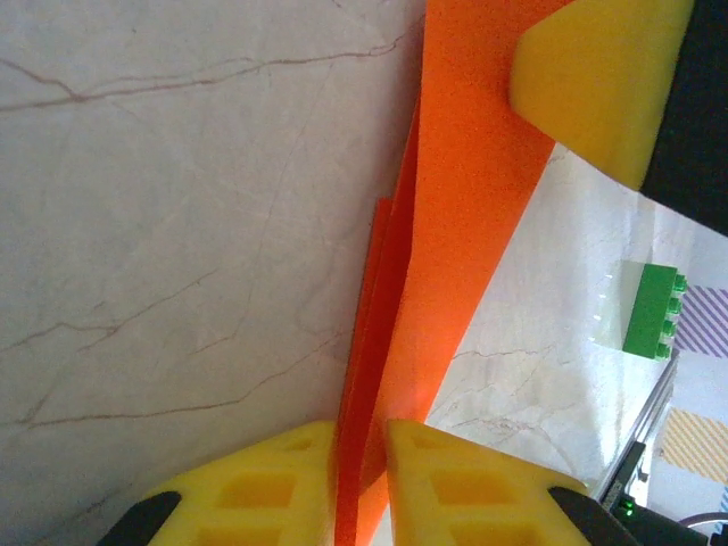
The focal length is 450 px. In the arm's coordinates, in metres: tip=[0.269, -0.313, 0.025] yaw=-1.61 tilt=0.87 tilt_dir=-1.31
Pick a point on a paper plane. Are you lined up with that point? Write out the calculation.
Paper plane: pixel (478, 205)
Spot straight below the gripper: (356, 441)
Error right in the picture ≈ 0.039 m
Error up in the picture ≈ 0.047 m
Picture right, in the arm's axes = (cos(yaw), sin(yaw)) = (cos(-1.61), sin(-1.61)) = (-0.039, -0.999)
Picture up, in the arm's axes = (-sin(yaw), cos(yaw)) = (0.999, -0.039)
Move = error right × picture right + error up × picture up = 0.039 × (-0.039, -0.999) + 0.047 × (0.999, -0.039) = (0.045, -0.041) m
Target = tip + move = (0.269, -0.313) + (0.045, -0.041) = (0.314, -0.354) m
Length of the move = √(0.045² + (-0.041)²) = 0.061 m
Lined up (within 0.02 m)? 0.061 ≥ 0.02, so no
